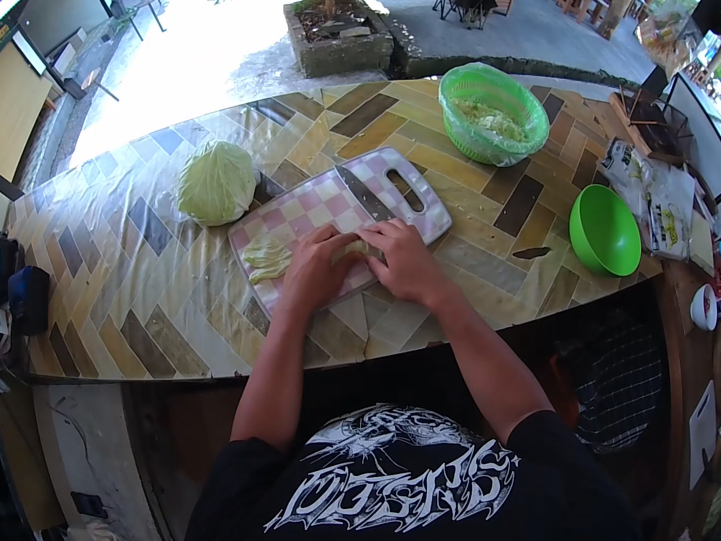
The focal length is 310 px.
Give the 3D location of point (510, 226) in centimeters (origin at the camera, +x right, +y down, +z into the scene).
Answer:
(29.0, -8.3, 55.0)

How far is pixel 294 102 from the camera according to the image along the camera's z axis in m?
0.632

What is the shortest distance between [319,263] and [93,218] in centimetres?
60.9

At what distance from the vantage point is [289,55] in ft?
6.829

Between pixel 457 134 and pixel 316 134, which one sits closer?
pixel 457 134

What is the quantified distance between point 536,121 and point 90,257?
101.7cm

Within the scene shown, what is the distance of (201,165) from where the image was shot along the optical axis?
1.491ft

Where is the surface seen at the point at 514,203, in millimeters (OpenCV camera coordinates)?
(310, -132, 563)

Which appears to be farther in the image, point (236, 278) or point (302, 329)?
point (236, 278)

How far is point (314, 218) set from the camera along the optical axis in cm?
53.5

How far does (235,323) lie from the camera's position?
0.484 m

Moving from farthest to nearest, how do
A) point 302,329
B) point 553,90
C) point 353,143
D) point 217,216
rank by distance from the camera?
1. point 553,90
2. point 353,143
3. point 217,216
4. point 302,329

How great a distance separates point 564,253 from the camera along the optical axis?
0.538 m

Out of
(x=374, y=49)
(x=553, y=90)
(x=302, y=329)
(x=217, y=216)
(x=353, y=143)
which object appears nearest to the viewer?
(x=302, y=329)

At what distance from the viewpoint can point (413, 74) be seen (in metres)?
2.189

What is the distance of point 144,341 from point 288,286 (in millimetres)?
313

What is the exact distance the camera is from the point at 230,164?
473mm

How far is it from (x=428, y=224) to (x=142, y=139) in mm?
728

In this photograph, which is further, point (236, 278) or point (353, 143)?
point (353, 143)

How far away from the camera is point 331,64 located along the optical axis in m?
1.889

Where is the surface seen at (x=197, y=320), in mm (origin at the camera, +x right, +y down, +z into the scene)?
(-281, 88, 483)

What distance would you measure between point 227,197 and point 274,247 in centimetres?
11.8

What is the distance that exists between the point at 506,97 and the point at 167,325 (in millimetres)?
814
